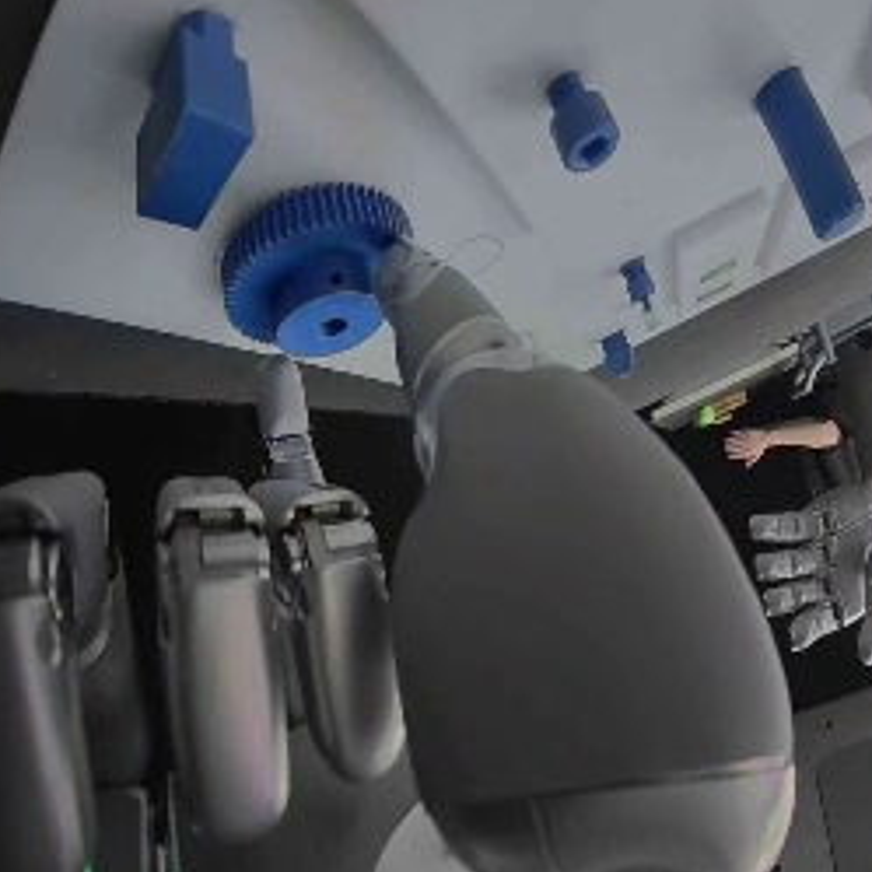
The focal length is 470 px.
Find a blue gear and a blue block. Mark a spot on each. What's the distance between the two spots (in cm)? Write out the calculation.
Blue gear: at (320, 264), depth ~ 12.3 cm
Blue block: at (197, 117), depth ~ 5.9 cm
Difference across the image ~ 0.7 cm
Depth difference = 12.3 - 5.9 = 6.4 cm
Total distance = sqrt(difference across the image**2 + depth difference**2) = sqrt(0.7**2 + 6.4**2) = 6.4 cm
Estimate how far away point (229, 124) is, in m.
0.063
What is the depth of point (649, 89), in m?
0.093
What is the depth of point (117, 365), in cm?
15.7
